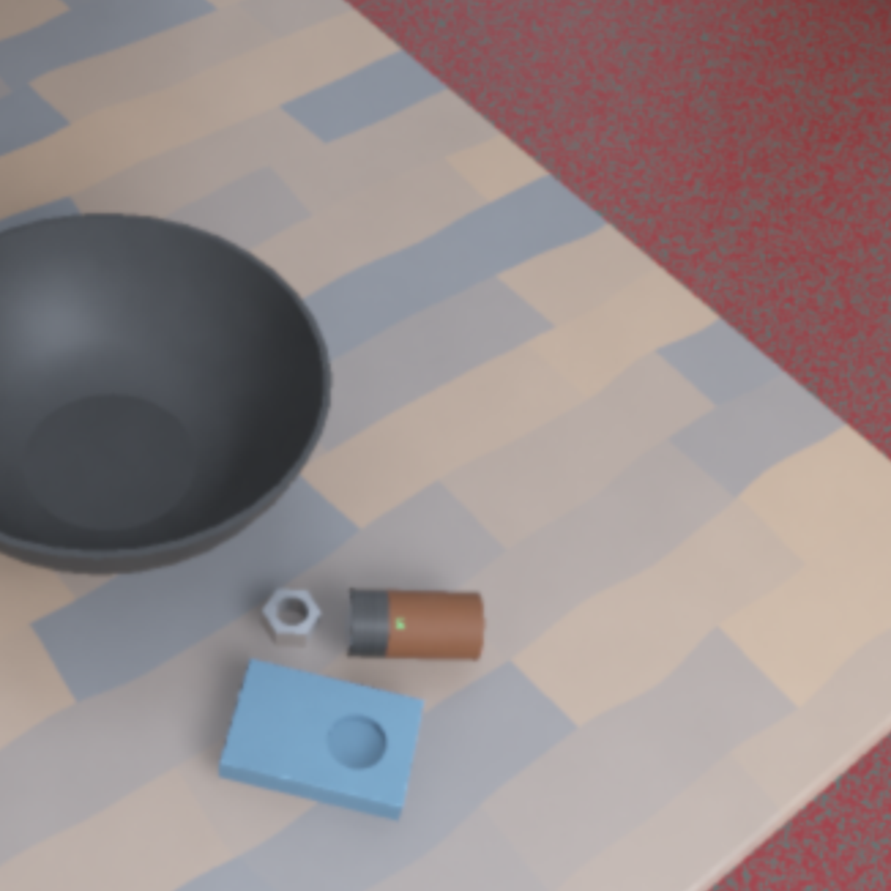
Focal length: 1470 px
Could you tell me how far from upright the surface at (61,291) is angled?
33 degrees.

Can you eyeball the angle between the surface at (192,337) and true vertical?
42 degrees.

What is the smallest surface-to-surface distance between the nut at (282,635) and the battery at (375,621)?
1 centimetre.

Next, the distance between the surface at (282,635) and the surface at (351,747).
5 centimetres.

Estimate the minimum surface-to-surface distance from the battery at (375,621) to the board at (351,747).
1 centimetre.

